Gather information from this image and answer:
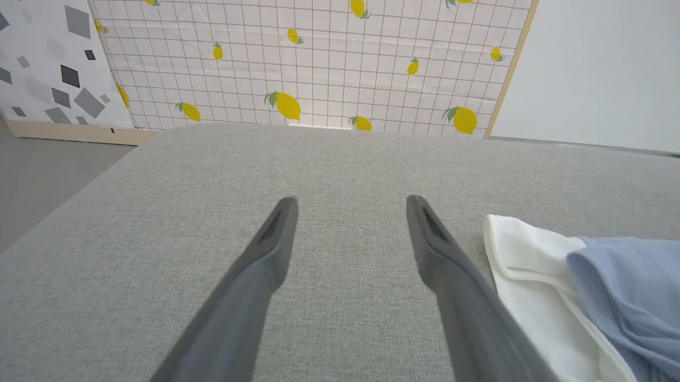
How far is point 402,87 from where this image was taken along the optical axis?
0.870 meters

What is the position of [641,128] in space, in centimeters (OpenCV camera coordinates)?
(125.2, -25.9, 107.8)

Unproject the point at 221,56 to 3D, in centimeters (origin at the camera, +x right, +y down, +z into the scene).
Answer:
(-36.6, -41.8, 84.4)

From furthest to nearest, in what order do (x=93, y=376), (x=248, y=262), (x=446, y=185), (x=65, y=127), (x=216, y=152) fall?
(x=65, y=127), (x=216, y=152), (x=446, y=185), (x=93, y=376), (x=248, y=262)

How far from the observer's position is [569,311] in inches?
7.54

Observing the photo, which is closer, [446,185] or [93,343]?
[93,343]

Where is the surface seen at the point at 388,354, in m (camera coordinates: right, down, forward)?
(0.030, 0.101, 0.170)

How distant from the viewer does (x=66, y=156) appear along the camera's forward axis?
40.40 inches

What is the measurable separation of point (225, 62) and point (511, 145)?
828mm

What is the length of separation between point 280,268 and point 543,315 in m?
0.202

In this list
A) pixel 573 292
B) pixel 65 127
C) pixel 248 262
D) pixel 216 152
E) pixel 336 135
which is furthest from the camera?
pixel 65 127

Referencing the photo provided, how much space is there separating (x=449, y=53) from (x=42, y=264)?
940 mm

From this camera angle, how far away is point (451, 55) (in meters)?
0.803

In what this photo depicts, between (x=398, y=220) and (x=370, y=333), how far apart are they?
0.354 feet

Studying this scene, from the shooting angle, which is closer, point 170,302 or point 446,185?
point 170,302

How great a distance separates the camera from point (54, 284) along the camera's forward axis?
0.202m

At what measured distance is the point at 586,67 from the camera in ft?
3.128

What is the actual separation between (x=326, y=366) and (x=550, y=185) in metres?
0.319

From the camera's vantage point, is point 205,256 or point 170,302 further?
point 205,256

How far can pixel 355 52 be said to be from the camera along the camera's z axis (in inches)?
32.02

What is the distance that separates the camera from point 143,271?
0.697 feet

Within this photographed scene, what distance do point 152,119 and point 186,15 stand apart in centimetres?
40.8

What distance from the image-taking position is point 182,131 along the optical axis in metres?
0.426
